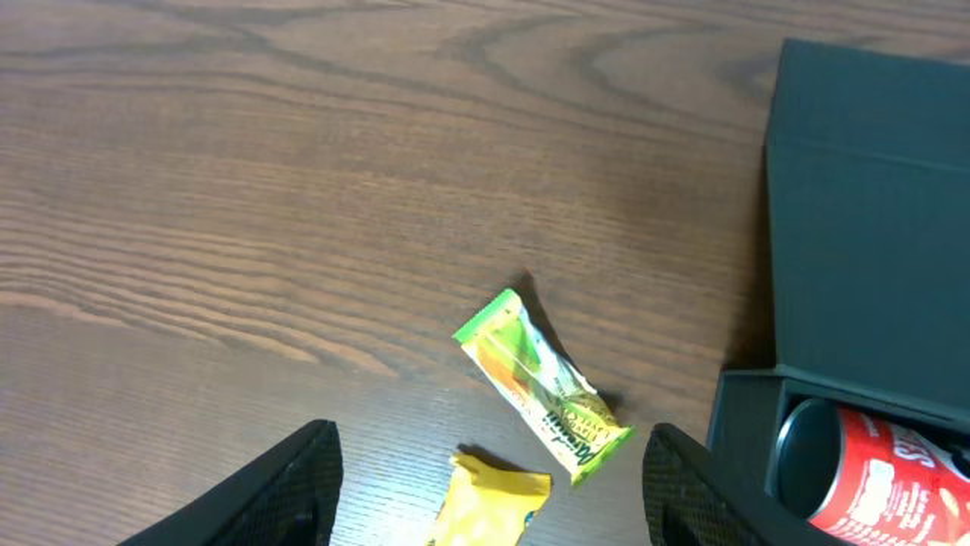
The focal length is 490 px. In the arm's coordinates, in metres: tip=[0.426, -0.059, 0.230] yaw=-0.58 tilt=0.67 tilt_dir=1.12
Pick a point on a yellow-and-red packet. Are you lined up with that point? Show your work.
Yellow-and-red packet: at (537, 379)
Where the gripper would land if it went straight down: (520, 399)
Error right in the picture ≈ 0.010 m
Error up in the picture ≈ 0.012 m
Picture right, in the arm's axes = (cos(yaw), sin(yaw)) = (cos(-0.58), sin(-0.58)) = (0.836, -0.548)
Picture up, in the arm's axes = (-sin(yaw), cos(yaw)) = (0.548, 0.836)
Move = error right · picture right + error up · picture up = 0.010 · (0.836, -0.548) + 0.012 · (0.548, 0.836) = (0.015, 0.005) m
New position = tip + move = (0.426, -0.059) + (0.015, 0.005) = (0.441, -0.054) m
Length of the move = √(0.015² + 0.005²) = 0.016 m
Lined up (within 0.02 m)? 0.016 < 0.02, so yes
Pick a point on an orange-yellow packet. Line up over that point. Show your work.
Orange-yellow packet: at (496, 498)
Where the gripper would land if it went straight down: (520, 399)
Error right in the picture ≈ -0.014 m
Error up in the picture ≈ -0.058 m
Picture right, in the arm's axes = (cos(yaw), sin(yaw)) = (cos(-0.58), sin(-0.58)) = (0.836, -0.548)
Picture up, in the arm's axes = (-sin(yaw), cos(yaw)) = (0.548, 0.836)
Move = error right · picture right + error up · picture up = -0.014 · (0.836, -0.548) + (-0.058) · (0.548, 0.836) = (-0.043, -0.041) m
New position = tip + move = (0.426, -0.059) + (-0.043, -0.041) = (0.383, -0.100) m
Length of the move = √((-0.043)² + (-0.041)²) = 0.059 m
Lined up before the move (within 0.02 m)? 0.059 ≥ 0.02, so no
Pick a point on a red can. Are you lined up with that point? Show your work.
Red can: at (873, 484)
Where the gripper would land if it went straight down: (520, 399)
Error right in the picture ≈ 0.170 m
Error up in the picture ≈ -0.035 m
Picture right, in the arm's axes = (cos(yaw), sin(yaw)) = (cos(-0.58), sin(-0.58)) = (0.836, -0.548)
Picture up, in the arm's axes = (-sin(yaw), cos(yaw)) = (0.548, 0.836)
Move = error right · picture right + error up · picture up = 0.170 · (0.836, -0.548) + (-0.035) · (0.548, 0.836) = (0.123, -0.122) m
New position = tip + move = (0.426, -0.059) + (0.123, -0.122) = (0.549, -0.181) m
Length of the move = √(0.123² + (-0.122)²) = 0.173 m
Lined up (within 0.02 m)? 0.173 ≥ 0.02, so no
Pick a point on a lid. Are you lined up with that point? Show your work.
Lid: at (870, 111)
Where the gripper would land if it went straight down: (520, 399)
Error right in the picture ≈ 0.240 m
Error up in the picture ≈ 0.193 m
Picture right, in the arm's axes = (cos(yaw), sin(yaw)) = (cos(-0.58), sin(-0.58)) = (0.836, -0.548)
Picture up, in the arm's axes = (-sin(yaw), cos(yaw)) = (0.548, 0.836)
Move = error right · picture right + error up · picture up = 0.240 · (0.836, -0.548) + 0.193 · (0.548, 0.836) = (0.306, 0.030) m
New position = tip + move = (0.426, -0.059) + (0.306, 0.030) = (0.732, -0.029) m
Length of the move = √(0.306² + 0.030²) = 0.307 m
Lined up (within 0.02 m)? 0.307 ≥ 0.02, so no
